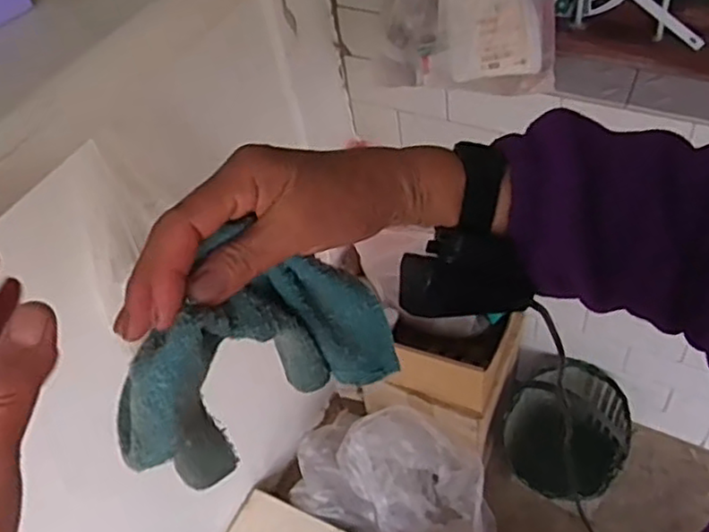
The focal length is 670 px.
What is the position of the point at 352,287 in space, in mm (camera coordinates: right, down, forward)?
(0, 11, 360)

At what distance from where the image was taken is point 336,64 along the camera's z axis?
47.21 inches

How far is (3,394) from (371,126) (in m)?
1.11

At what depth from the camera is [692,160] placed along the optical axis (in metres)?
0.35

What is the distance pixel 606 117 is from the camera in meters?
1.00

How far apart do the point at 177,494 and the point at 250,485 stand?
0.15m

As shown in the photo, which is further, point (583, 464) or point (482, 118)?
point (583, 464)

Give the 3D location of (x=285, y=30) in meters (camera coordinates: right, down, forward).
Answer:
(-0.106, -0.371, 1.031)

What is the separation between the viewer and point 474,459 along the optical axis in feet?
4.58

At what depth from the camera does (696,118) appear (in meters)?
0.96

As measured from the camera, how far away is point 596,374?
4.939 feet

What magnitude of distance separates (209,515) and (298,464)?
191 mm

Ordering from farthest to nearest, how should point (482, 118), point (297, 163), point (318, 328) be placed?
point (482, 118)
point (318, 328)
point (297, 163)

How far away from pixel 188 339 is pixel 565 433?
4.305ft

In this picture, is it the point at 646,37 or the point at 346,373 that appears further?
the point at 646,37

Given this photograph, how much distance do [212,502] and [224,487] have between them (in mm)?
34

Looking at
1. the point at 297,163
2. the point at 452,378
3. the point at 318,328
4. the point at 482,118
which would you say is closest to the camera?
the point at 297,163

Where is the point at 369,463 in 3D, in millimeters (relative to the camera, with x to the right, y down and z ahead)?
(34, 374, 1335)

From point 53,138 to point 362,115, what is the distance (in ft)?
3.13

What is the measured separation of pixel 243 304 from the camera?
32.9 cm

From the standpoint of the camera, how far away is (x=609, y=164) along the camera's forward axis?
1.117 ft

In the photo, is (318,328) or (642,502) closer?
(318,328)

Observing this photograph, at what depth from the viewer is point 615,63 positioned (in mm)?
1051
